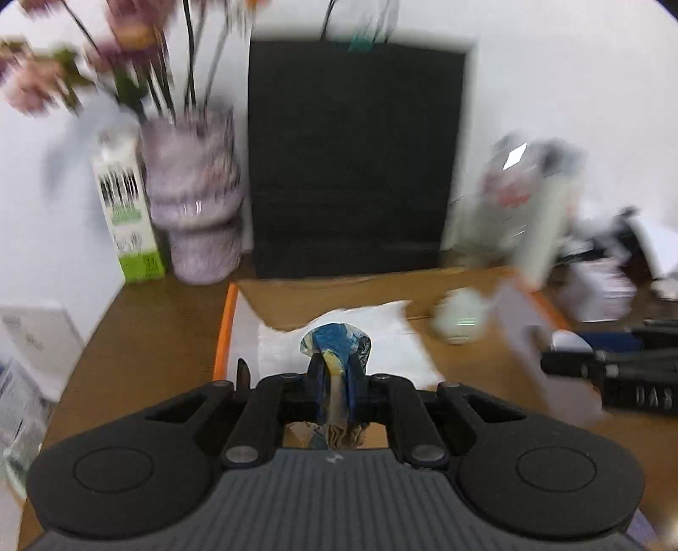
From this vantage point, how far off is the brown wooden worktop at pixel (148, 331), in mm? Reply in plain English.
The brown wooden worktop at pixel (148, 331) sits about 344 millimetres away.
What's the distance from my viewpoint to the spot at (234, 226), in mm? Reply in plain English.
I'd say 417 millimetres.
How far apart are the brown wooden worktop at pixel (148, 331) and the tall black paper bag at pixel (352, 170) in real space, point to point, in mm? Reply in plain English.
Roughly 317 millimetres.
